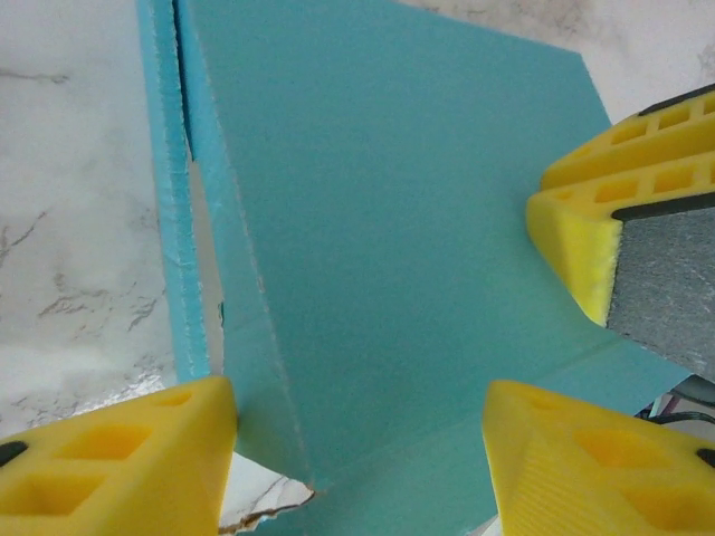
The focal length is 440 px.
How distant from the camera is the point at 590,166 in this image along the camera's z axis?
5.39 inches

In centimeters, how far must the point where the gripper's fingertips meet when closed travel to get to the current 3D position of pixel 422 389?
1.7

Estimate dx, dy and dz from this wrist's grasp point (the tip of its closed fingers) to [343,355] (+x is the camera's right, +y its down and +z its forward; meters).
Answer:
(-0.004, -0.010, 0.000)

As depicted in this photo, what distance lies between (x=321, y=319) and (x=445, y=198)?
56mm

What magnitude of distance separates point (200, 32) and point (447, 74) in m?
0.078

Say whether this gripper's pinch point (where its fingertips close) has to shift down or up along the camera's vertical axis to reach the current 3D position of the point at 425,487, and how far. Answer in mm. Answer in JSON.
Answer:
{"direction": "down", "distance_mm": 18}

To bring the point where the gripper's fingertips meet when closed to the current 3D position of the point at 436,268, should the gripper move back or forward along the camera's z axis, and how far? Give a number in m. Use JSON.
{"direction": "forward", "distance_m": 0.022}

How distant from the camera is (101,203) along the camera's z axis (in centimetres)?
12.9

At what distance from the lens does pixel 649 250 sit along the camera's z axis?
10.0 cm

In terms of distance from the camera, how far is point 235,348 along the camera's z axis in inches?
4.12

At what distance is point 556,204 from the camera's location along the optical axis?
123 mm

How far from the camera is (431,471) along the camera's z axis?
9.7 cm

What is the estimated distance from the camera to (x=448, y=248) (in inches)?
4.79

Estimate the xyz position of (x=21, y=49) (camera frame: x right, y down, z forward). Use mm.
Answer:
(-87, -56, 113)

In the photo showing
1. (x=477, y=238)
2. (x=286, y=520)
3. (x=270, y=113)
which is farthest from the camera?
(x=477, y=238)

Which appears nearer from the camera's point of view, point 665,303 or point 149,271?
point 665,303

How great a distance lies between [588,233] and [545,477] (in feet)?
0.218

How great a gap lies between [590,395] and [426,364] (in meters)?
0.062

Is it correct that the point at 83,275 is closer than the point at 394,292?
No

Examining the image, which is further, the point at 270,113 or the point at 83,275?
the point at 83,275

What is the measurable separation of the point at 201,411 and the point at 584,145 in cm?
13.8

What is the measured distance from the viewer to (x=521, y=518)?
0.075 meters

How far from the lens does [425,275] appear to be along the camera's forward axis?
114 millimetres

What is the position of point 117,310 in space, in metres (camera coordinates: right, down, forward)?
(-0.075, 0.014, 0.136)

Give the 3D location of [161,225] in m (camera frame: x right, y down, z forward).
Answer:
(-0.060, -0.013, 0.135)

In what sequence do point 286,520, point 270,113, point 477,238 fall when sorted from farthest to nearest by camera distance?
1. point 477,238
2. point 270,113
3. point 286,520

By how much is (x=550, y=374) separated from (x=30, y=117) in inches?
6.29
